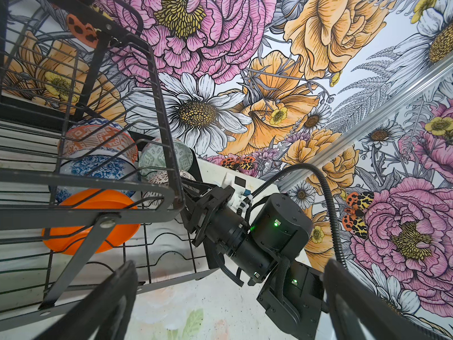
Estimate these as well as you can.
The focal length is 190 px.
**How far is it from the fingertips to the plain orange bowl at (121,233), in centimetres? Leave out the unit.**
28.3

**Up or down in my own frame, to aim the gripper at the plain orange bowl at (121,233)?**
down

